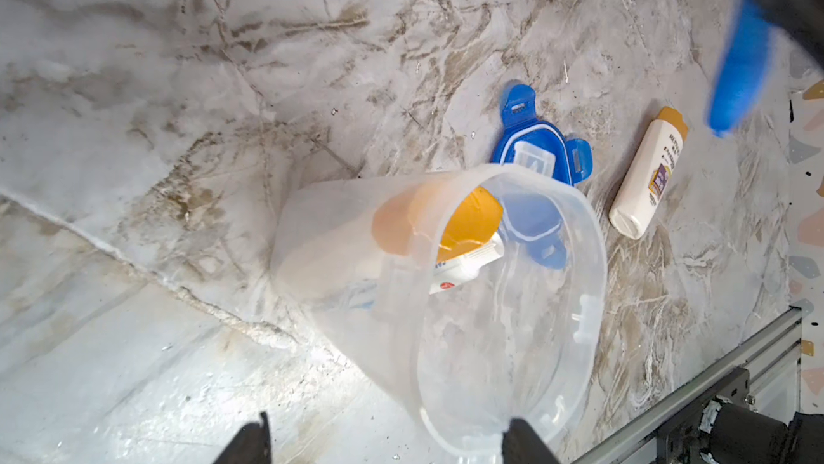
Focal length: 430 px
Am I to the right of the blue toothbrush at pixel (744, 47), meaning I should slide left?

no

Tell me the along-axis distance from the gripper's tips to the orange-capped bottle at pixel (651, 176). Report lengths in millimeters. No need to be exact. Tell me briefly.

276 millimeters in the pointing direction.

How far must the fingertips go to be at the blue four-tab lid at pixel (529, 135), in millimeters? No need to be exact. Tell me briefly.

Close to 260 millimeters.

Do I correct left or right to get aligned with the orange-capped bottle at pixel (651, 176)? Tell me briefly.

The orange-capped bottle at pixel (651, 176)? right.

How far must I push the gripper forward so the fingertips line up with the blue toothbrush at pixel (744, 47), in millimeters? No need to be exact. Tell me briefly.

The blue toothbrush at pixel (744, 47) is 128 millimeters ahead.

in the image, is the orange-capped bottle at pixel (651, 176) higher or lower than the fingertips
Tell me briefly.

The orange-capped bottle at pixel (651, 176) is higher in the image.

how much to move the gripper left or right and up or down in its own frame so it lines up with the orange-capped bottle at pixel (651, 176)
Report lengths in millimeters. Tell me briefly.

You'd move 226 millimeters to the right and 60 millimeters down.

